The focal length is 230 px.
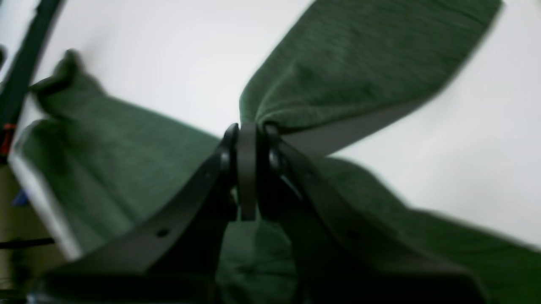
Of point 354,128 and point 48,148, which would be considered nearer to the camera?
point 354,128

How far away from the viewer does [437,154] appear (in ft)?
0.459

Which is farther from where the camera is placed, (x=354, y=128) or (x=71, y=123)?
(x=71, y=123)

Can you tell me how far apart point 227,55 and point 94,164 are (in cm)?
20.4

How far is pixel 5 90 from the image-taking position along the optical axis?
407mm

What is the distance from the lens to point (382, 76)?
0.475 ft

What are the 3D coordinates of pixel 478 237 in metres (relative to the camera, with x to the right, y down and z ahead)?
(0.115, 0.047, 0.125)

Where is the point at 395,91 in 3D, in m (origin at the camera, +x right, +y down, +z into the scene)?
(0.077, -0.037, 0.141)

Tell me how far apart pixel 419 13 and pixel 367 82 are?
0.177 ft

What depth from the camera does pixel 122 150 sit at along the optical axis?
0.831 ft

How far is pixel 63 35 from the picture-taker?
355 mm

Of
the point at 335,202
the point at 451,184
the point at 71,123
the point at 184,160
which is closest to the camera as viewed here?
the point at 335,202

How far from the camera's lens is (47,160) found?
31.3 centimetres

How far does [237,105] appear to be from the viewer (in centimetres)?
20.6

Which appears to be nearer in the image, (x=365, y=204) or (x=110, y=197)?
(x=365, y=204)

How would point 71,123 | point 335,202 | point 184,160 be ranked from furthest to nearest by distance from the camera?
1. point 71,123
2. point 184,160
3. point 335,202

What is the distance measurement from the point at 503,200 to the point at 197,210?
0.159m

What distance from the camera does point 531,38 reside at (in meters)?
0.129

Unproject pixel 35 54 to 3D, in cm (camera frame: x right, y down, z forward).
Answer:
(-40.3, -16.9, 39.1)

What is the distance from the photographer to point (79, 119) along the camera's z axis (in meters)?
0.296

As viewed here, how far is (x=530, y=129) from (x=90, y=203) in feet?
1.257

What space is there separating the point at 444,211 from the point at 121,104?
319 millimetres

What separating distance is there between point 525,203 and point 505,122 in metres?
0.045
